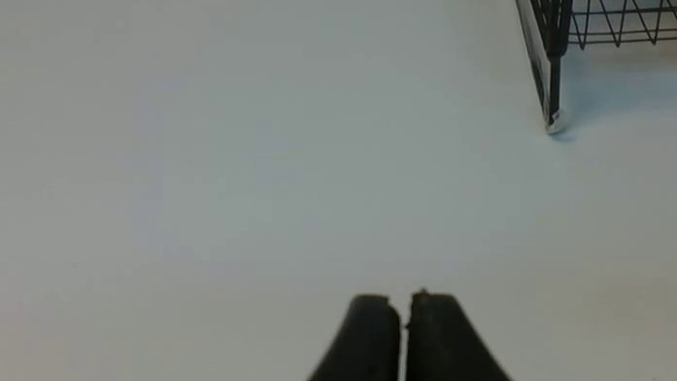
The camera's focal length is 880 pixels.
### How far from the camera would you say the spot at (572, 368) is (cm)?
In this image, the depth of the spot at (572, 368) is roughly 27.8 cm.

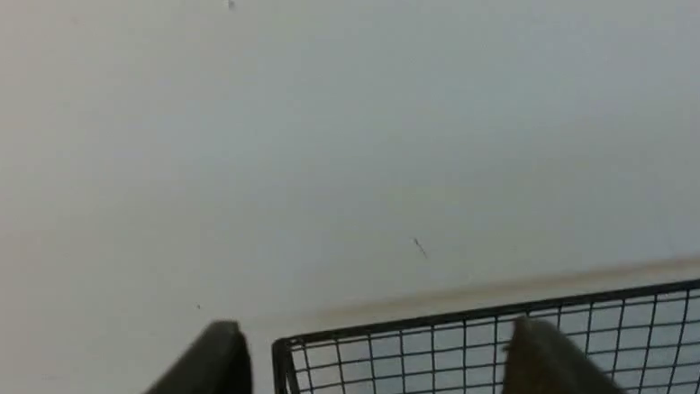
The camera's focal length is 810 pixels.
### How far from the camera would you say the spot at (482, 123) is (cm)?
In this image, the depth of the spot at (482, 123) is roughly 31.2 cm.

